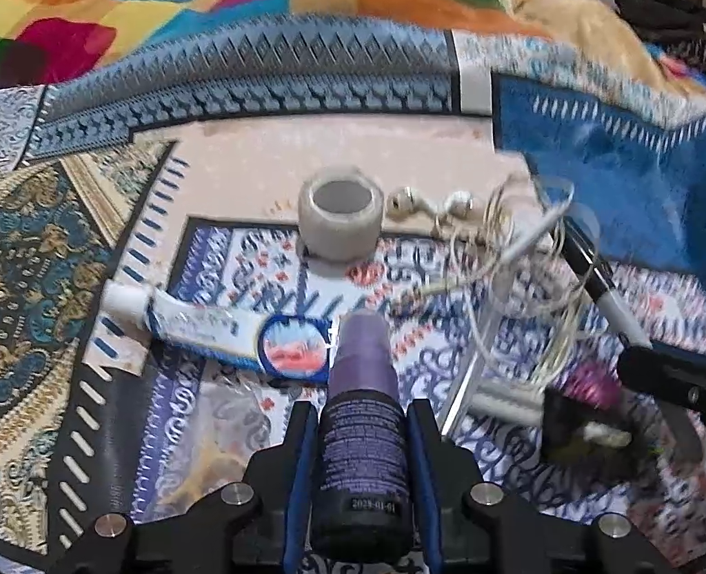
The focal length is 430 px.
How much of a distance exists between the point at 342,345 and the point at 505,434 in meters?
0.072

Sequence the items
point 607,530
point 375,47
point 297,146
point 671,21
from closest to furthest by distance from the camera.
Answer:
point 607,530
point 297,146
point 375,47
point 671,21

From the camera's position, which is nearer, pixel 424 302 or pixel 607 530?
pixel 607 530

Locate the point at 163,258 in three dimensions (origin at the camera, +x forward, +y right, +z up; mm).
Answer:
(180, -86, 14)

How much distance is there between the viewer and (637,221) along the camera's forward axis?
236mm

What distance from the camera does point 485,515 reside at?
0.068 meters

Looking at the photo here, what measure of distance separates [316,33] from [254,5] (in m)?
0.064

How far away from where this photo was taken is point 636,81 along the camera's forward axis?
1.058 ft

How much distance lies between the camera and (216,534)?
64mm

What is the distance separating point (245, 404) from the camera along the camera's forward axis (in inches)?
5.67

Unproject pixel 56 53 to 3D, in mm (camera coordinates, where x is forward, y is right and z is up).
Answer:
(324, -323, 259)

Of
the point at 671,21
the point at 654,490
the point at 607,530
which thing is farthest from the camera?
the point at 671,21

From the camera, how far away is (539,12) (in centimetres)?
48.4

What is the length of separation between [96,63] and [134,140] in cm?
13.3

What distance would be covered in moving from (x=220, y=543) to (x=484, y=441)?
112 mm

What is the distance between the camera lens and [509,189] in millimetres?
235

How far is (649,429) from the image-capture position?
15.1 centimetres

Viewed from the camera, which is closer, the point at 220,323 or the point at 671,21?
the point at 220,323

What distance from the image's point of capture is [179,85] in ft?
0.981

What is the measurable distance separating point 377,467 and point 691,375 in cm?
11.6

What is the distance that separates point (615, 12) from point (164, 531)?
150.8 cm

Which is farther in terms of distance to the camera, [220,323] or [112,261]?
[112,261]

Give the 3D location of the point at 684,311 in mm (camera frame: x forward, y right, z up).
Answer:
(196, 198, -12)
